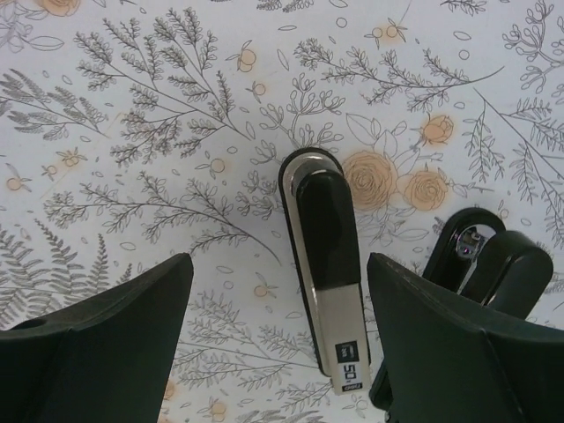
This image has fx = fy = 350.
Please report the distance between the fingertips and the stapler at [314, 187]. Measure in inches. Leave out the unit.
1.6
